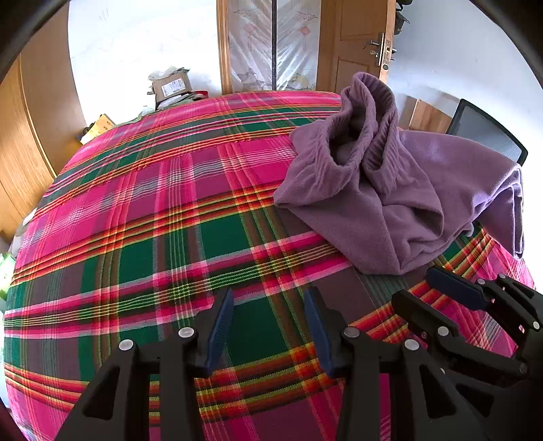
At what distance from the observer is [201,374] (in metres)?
0.07

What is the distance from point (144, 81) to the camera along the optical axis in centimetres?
70.4

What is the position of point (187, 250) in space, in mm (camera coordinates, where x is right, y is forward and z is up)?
(-63, 153, -10)

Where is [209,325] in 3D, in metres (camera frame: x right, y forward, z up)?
(-0.028, 0.088, -0.040)

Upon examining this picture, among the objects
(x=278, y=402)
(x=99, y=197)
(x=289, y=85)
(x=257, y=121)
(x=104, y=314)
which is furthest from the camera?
(x=289, y=85)

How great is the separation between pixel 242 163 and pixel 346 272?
166 mm

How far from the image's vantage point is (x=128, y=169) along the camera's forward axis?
236 millimetres

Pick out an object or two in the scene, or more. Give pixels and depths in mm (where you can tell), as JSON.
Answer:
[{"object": "cardboard box", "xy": [171, 85], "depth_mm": 602}, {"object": "crumpled purple fleece garment", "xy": [373, 204], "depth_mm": 139}, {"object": "plaid bedspread", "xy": [153, 221], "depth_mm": 173}, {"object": "black mesh chair", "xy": [485, 132]}]

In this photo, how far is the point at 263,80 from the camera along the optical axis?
1264 millimetres

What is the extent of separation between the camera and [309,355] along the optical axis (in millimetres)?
109

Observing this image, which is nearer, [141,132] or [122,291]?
[122,291]

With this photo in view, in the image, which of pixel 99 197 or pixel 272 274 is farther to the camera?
pixel 99 197

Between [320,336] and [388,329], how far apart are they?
0.07 m

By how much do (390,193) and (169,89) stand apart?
88.1 centimetres

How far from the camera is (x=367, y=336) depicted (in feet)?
0.24

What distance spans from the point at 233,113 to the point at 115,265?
1.136 ft

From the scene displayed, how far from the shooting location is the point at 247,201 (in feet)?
0.61

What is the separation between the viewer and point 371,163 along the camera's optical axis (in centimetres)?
15.4
